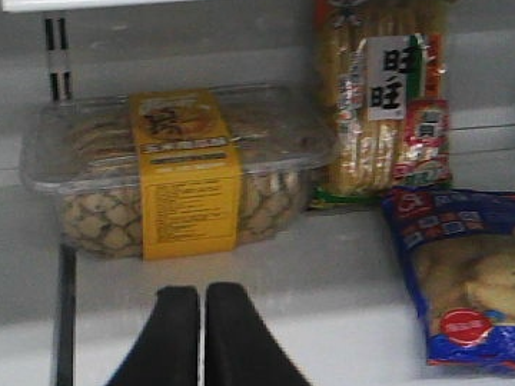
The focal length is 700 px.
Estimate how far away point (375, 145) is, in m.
0.606
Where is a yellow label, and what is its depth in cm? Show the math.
Location: (186, 150)
Endpoints: (140, 176), (238, 167)
Span in the image = sqrt((238 - 140)**2 + (176 - 167)**2) = 98 px
True span ~ 7.1 cm
Depth = focal length * true span / span in the image = 700 * 7.1 / 98 = 50.7 cm
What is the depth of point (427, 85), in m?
0.599
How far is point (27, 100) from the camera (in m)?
0.638
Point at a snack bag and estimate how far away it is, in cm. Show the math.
Location: (379, 36)
Endpoints: (320, 94), (442, 96)
Span in the image = sqrt((442 - 320)**2 + (96 - 94)**2) = 122 px
True span ~ 10.2 cm
Depth = focal length * true span / span in the image = 700 * 10.2 / 122 = 58.5 cm
